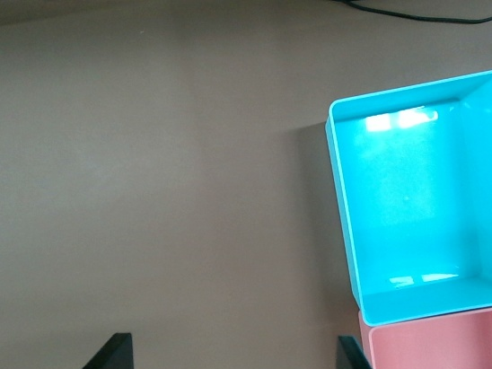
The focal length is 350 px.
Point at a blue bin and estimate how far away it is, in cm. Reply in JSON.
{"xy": [425, 157], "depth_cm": 57.9}
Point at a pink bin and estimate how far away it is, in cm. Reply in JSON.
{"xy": [483, 355], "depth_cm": 60.2}
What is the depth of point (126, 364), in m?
0.14
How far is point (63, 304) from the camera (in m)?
0.61
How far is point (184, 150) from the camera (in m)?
0.59
